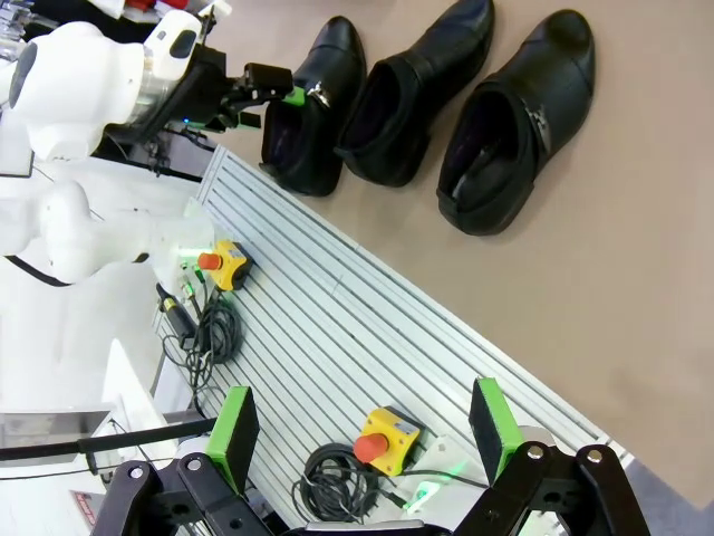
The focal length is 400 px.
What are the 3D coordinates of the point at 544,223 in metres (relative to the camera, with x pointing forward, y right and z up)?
(0.372, 0.187, 0.050)

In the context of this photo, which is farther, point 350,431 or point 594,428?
point 350,431

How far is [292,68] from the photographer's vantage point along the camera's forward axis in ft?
1.98

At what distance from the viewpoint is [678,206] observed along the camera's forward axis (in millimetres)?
290

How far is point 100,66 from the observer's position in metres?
0.28

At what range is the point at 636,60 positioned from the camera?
1.009 ft

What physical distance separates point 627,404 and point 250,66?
523 millimetres

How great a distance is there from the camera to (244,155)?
0.66m

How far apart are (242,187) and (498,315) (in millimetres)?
668

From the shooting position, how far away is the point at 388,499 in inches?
22.93

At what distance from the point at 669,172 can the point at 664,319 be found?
13.9cm

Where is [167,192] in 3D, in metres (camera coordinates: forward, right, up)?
(1.134, -0.577, 0.250)

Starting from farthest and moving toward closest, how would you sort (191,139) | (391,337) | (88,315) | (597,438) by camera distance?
(191,139) → (88,315) → (391,337) → (597,438)

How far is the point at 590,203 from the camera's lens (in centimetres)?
34.5

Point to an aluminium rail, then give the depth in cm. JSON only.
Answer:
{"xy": [368, 324], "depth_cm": 65.6}

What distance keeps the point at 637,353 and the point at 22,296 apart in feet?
5.71

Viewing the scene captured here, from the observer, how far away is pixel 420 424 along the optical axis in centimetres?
58.7

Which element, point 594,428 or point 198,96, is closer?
point 198,96
